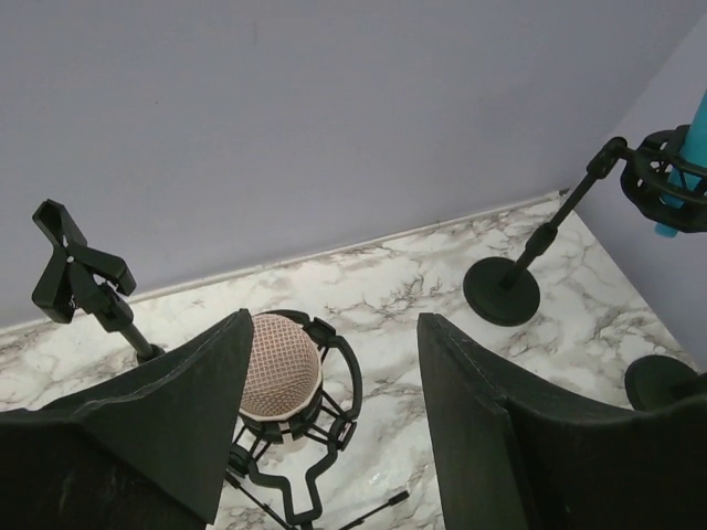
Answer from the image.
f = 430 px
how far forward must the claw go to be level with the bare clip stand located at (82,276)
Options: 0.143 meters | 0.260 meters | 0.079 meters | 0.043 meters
0.079 meters

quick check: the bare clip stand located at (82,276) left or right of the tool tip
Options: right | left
left

